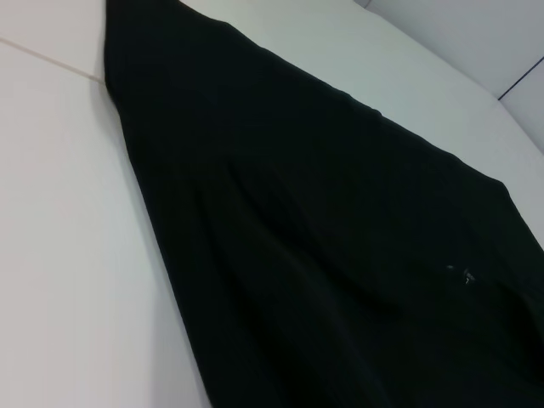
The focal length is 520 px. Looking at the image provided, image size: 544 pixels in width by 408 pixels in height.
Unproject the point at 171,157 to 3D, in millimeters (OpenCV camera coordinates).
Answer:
(-52, -27, 283)

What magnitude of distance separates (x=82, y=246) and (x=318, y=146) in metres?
0.25

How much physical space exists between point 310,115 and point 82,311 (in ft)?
0.99

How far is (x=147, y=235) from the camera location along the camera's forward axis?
24.4 centimetres

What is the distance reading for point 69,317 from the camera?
19.2 cm

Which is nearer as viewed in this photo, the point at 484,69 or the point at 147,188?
the point at 147,188

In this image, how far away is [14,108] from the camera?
0.25 m

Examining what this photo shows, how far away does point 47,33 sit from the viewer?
0.988 feet

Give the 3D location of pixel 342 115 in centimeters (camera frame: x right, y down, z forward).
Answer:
(7.4, -8.9, 49.9)

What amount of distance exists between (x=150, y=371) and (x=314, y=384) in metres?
0.07

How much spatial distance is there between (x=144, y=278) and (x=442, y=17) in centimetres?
95.5

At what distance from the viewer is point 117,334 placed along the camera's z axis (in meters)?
0.20

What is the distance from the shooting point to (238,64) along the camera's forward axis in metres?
0.43

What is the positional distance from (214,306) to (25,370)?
0.279 ft

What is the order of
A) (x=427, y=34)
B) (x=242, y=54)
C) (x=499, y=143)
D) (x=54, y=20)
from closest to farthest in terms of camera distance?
1. (x=54, y=20)
2. (x=242, y=54)
3. (x=499, y=143)
4. (x=427, y=34)

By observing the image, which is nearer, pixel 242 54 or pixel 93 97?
pixel 93 97

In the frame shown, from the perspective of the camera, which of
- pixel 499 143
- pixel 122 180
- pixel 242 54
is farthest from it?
pixel 499 143

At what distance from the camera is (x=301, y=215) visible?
324 millimetres

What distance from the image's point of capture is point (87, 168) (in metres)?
0.25

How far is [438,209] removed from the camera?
48.4 centimetres

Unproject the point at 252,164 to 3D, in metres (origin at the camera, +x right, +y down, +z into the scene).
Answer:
(-0.008, -0.027, 0.329)

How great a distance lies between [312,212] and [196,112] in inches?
3.94
